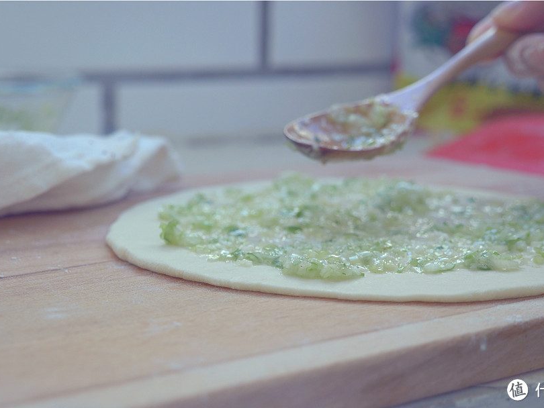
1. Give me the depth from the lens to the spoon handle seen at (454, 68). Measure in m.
Approximately 0.504 m.
